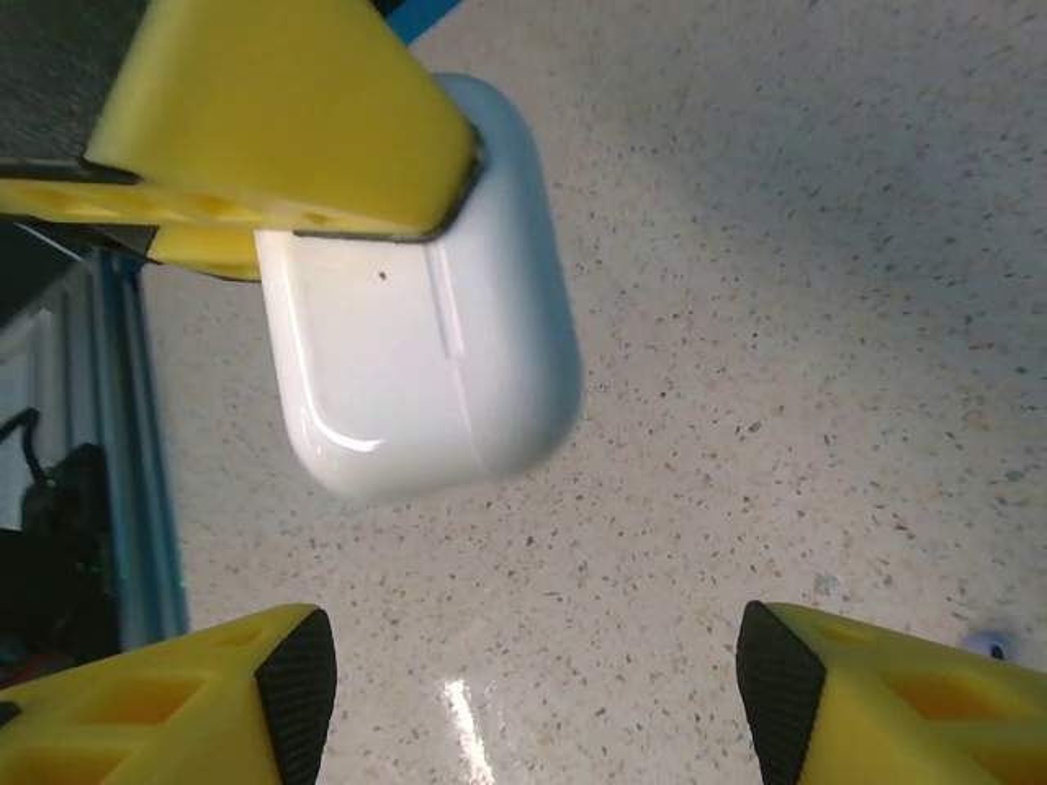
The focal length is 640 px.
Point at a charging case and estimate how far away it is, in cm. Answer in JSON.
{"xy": [417, 326], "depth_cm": 8.3}
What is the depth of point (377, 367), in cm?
8.4
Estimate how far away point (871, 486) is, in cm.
23.0
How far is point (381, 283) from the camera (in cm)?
8.5
